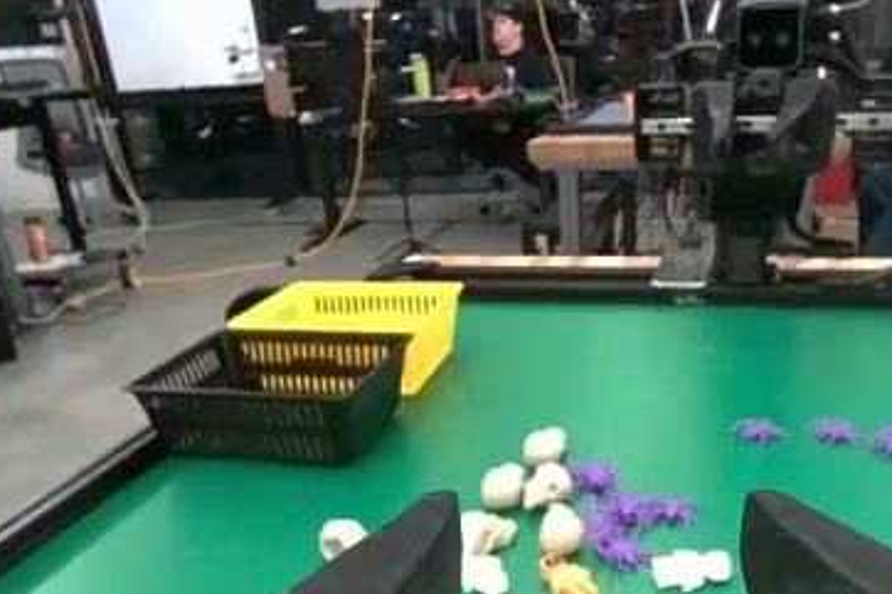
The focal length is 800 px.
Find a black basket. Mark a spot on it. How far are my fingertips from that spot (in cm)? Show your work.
Where the fingertips would meet: at (602, 530), depth ≈ 11.0 cm
Black basket: at (259, 395), depth ≈ 46.1 cm
Forward = object depth - fingertip depth = 46.1 - 11.0 = 35.1 cm
Right of the fingertips ≈ -16.5 cm
Down from the fingertips ≈ -1.6 cm
Distance = sqrt(forward^2 + right^2 + down^2) = sqrt(35.1^2 + (-16.5)^2 + (-1.6)^2) = 38.8 cm
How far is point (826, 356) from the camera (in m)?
0.600
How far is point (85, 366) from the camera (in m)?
2.842
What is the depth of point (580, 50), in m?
4.141
